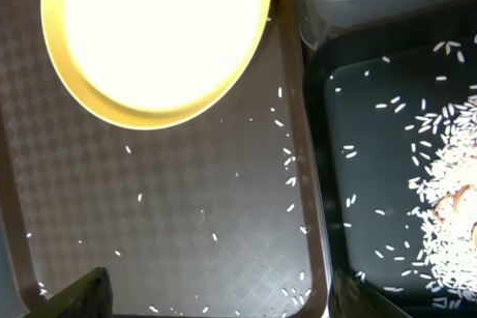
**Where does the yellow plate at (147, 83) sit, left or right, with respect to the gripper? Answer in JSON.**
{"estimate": "left"}

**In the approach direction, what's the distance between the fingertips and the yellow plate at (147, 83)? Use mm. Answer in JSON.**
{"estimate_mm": 197}

